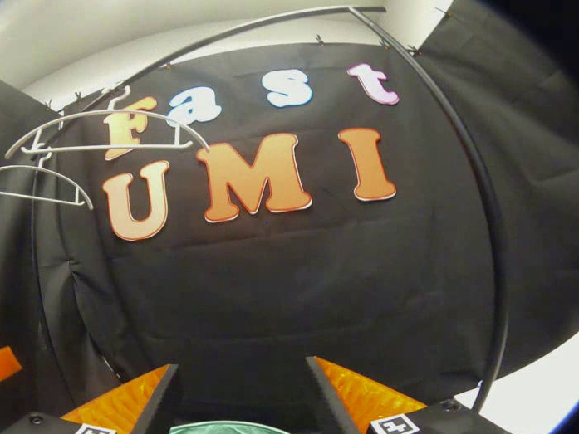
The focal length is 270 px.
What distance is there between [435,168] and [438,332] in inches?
27.58

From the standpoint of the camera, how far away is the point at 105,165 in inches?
37.54

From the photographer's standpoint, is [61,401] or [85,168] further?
[85,168]

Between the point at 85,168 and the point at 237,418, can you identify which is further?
the point at 85,168

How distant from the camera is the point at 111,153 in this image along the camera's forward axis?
960mm

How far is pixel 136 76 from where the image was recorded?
1.349ft

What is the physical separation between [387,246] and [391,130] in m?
0.506

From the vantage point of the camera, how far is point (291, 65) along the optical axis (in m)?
1.012

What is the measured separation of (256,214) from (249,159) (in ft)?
0.745

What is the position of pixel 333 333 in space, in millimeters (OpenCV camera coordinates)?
(168, 440, 832)

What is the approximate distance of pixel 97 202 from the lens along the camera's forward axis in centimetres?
92.8

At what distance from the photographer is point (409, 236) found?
887mm

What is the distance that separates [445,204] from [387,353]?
0.658 m

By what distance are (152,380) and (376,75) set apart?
1316mm

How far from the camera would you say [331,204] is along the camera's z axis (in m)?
0.905

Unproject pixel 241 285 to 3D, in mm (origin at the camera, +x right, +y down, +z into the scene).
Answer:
(-159, 260, 863)

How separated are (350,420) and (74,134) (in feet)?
5.056

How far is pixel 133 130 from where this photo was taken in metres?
0.968

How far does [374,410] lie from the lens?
0.075 metres

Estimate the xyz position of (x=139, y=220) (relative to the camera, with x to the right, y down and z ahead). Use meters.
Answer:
(-0.565, 0.001, 0.907)

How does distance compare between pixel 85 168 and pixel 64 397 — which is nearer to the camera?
pixel 64 397
